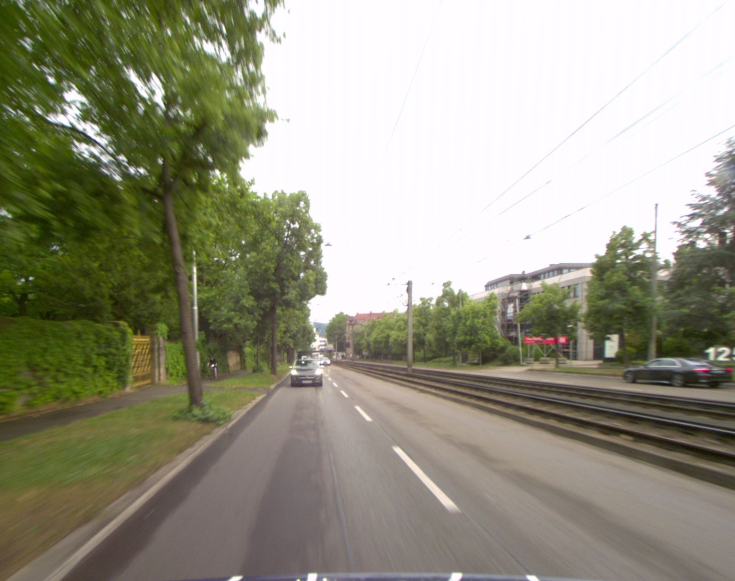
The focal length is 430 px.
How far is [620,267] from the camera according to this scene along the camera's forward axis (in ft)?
112

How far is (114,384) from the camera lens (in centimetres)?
1470

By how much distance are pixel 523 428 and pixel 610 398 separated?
8432 mm

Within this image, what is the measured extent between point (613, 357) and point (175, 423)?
4145cm

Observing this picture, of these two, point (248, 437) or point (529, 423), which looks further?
point (529, 423)

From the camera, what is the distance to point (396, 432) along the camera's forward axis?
894 centimetres

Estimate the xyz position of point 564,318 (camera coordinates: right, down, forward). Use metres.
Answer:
(17.02, 2.80, 40.58)

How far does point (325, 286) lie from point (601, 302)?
18721 mm

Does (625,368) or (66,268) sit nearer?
(66,268)

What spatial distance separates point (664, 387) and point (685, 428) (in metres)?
17.3

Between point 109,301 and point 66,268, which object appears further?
point 109,301

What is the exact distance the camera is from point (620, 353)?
127 ft

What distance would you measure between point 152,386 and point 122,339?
4.17 metres

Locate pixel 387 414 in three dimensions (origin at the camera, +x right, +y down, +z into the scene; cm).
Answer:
(49, 349, 1174)

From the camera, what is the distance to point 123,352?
15875 mm

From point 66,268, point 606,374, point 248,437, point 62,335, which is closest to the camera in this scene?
point 248,437

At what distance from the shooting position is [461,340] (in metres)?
54.4

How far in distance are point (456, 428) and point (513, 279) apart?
236 feet

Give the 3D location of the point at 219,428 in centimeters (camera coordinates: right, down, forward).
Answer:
(-325, 297, 860)

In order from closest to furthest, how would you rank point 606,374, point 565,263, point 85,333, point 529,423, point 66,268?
1. point 529,423
2. point 85,333
3. point 66,268
4. point 606,374
5. point 565,263

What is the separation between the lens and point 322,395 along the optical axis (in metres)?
18.1

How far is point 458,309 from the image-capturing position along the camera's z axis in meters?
56.5

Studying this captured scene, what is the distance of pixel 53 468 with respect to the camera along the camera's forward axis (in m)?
4.92
